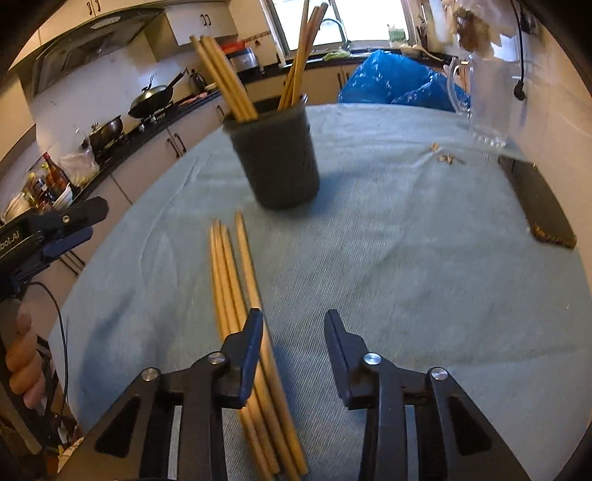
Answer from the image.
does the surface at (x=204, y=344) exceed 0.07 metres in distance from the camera Yep.
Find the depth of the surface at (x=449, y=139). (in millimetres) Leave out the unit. 253
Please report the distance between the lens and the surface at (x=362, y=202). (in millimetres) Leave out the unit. 207
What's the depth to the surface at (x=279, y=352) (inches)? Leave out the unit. 5.4
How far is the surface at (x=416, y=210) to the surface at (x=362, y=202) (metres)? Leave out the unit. 0.053
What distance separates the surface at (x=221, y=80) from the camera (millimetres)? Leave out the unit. 170
